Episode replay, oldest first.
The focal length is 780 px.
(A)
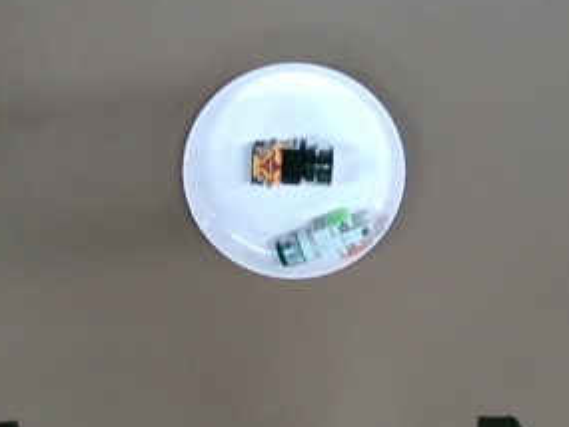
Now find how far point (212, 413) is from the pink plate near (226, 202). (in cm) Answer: about 20.5 centimeters
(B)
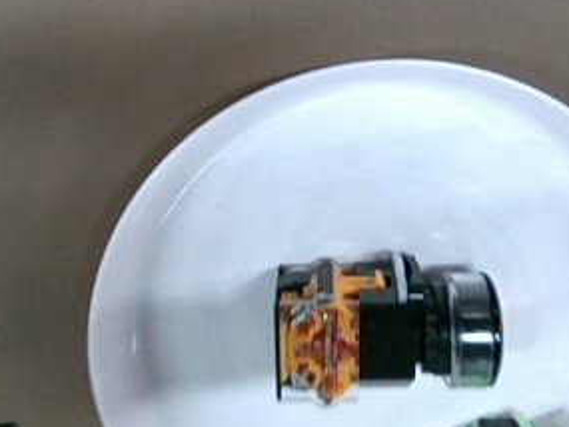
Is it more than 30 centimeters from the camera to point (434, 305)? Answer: nope
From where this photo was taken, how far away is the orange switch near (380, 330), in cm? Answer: about 22.6 centimeters
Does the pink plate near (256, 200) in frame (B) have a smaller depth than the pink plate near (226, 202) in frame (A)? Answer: yep
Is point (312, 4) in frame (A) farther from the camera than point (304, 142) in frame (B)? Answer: yep
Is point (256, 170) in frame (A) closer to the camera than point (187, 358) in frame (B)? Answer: nope
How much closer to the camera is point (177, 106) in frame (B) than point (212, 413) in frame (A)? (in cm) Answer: 49.4 centimeters
